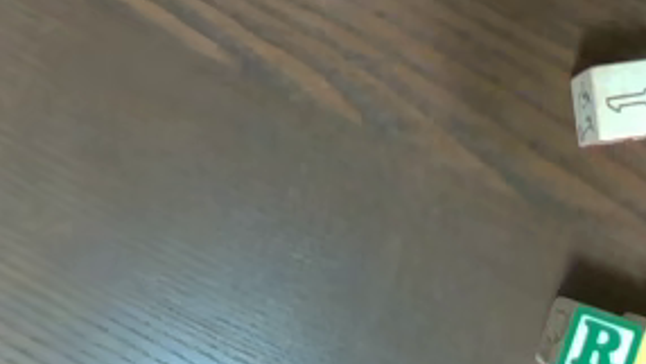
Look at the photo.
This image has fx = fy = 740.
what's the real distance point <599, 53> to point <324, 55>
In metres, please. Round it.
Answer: 0.12 metres.
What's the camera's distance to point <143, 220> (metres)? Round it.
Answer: 0.33 metres.
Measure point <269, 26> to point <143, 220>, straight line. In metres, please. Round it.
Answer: 0.10 metres.
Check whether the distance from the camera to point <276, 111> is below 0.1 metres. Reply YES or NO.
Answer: NO.
